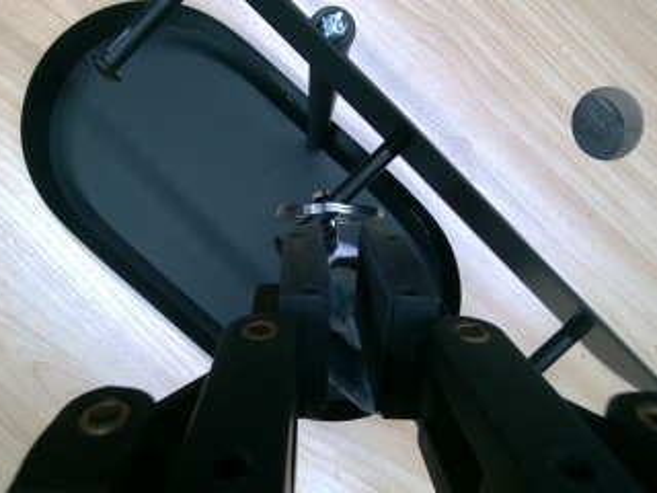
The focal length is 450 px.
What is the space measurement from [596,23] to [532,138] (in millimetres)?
89

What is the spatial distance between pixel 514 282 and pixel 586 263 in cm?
5.2

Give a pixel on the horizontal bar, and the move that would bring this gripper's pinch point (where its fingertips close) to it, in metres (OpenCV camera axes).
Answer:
[485, 220], offset (0.036, -0.013, 0.000)

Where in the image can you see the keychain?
(329, 210)

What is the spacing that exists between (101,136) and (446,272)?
9.56 inches

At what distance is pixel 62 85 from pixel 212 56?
0.099m

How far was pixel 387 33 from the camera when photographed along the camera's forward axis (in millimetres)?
298

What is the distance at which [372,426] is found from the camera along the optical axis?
11.93 inches

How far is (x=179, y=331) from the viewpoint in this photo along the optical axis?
29.0 cm

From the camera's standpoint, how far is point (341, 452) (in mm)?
302

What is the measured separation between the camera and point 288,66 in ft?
0.955

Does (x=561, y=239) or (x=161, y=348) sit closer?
(x=161, y=348)

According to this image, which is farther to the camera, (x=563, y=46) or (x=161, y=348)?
(x=563, y=46)

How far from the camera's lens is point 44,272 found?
28.1 centimetres

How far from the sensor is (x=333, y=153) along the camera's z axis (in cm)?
29.3

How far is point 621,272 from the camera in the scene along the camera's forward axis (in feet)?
1.042

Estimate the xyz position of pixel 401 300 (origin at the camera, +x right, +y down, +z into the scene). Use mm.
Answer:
(12, 9, 77)

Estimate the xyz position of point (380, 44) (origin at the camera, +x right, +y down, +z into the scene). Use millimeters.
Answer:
(34, -134, 298)

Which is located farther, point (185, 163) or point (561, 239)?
point (561, 239)
